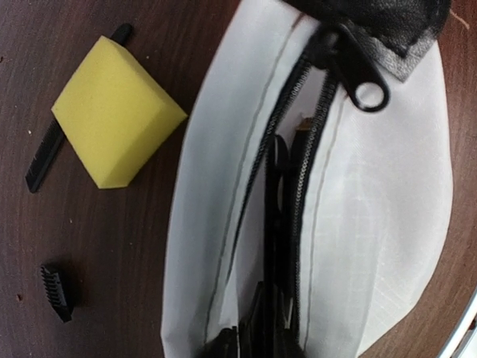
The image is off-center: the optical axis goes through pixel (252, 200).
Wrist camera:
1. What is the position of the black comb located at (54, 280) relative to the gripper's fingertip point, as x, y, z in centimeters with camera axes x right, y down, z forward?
[-19.2, 2.4, 11.0]
